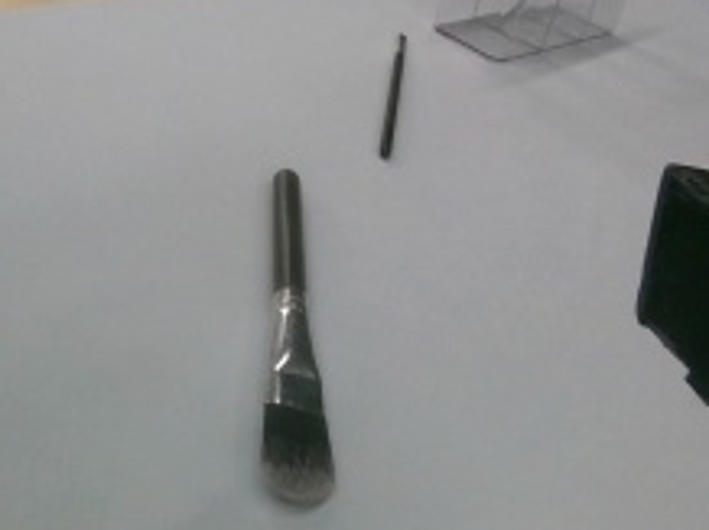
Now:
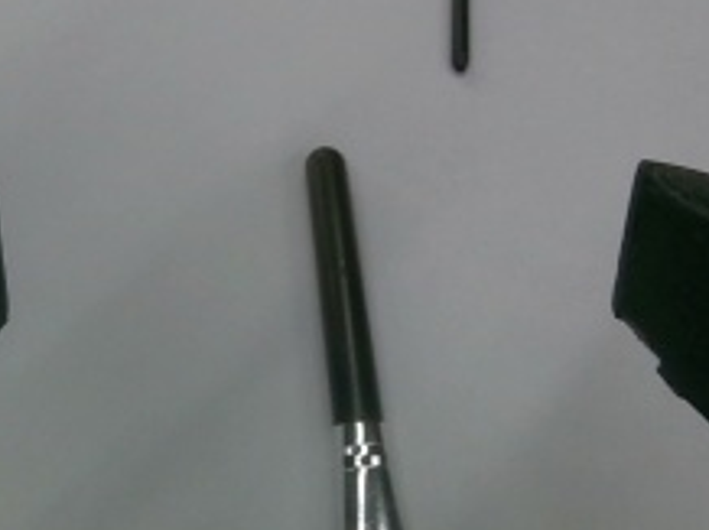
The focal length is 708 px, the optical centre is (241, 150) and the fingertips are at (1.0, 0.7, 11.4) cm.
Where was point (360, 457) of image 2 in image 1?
[283, 304]
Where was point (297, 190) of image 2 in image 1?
[262, 200]
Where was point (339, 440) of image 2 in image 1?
[275, 304]
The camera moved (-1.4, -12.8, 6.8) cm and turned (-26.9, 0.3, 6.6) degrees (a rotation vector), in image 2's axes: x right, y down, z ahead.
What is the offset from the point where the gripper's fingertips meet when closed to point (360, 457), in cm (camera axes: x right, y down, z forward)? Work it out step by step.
Match in image 1: (283, 304)
Lens distortion: small
Corrected for the turn = (283, 304) rotated by (26.9, -0.3, -6.6) degrees = (278, -40)
Disparity in y = -40 - 457 = -497 px
Pixels from centre = -40 - 150 = -190 px
Depth = (focal length × move down - pixels from centre × move ahead) / disparity = (708 × (-12.8) - (-190) × 6.8) / (-497) = (-9062.4 - (-1292)) / (-497) = -7770.4 / (-497) = 15.6 cm
Right of the camera = (x - centre x) × depth / focal length = (360 - 241) × 15.6 / 708 = 2.6 cm
Down from the camera = (y - centre y) × depth / focal length = (457 - 150) × 15.6 / 708 = 6.8 cm
Offset = (right, down, depth) - fingertips = (2.6, 6.8, 15.6) - (1.0, 0.7, 11.4) = (1.6, 6.1, 4.2) cm
Would the fingertips close on that exact spot? no
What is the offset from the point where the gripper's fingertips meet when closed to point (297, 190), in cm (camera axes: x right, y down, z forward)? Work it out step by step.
Match in image 1: (262, 200)
Lens distortion: small
Corrected for the turn = (262, 200) rotated by (26.9, -0.3, -6.6) degrees = (245, -151)
Disparity in y = -151 - 190 = -341 px
Pixels from centre = -151 - 150 = -301 px
Depth = (focal length × move down - pixels from centre × move ahead) / disparity = (708 × (-12.8) - (-301) × 6.8) / (-341) = (-9062.4 - (-2046.8)) / (-341) = -7015.6 / (-341) = 20.6 cm
Right of the camera = (x - centre x) × depth / focal length = (297 - 241) × 20.6 / 708 = 1.6 cm
Down from the camera = (y - centre y) × depth / focal length = (190 - 150) × 20.6 / 708 = 1.2 cm
Offset = (right, down, depth) - fingertips = (1.6, 1.2, 20.6) - (1.0, 0.7, 11.4) = (0.6, 0.5, 9.2) cm
Would the fingertips close on that exact spot? no
